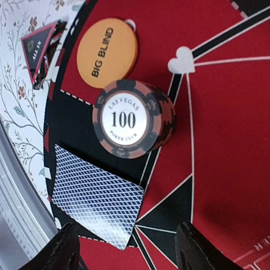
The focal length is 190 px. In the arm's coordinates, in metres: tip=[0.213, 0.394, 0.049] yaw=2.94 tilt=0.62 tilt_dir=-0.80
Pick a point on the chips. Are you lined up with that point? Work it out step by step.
Chips: at (132, 118)
Spot straight below the gripper: (150, 208)
Error right in the picture: about 0.001 m
Error up in the picture: about 0.059 m
Picture right, in the arm's axes = (cos(yaw), sin(yaw)) = (cos(2.94), sin(2.94)) = (-0.980, 0.200)
Picture up, in the arm's axes = (-sin(yaw), cos(yaw)) = (-0.200, -0.980)
Move = error right * picture right + error up * picture up = 0.001 * (-0.980, 0.200) + 0.059 * (-0.200, -0.980) = (-0.013, -0.058) m
Goal = tip + move = (0.213, 0.394) + (-0.013, -0.058) = (0.200, 0.336) m
Distance to move = sqrt((-0.013)^2 + (-0.058)^2) = 0.059 m
Lined up (within 0.02 m)? 0.059 >= 0.02, so no
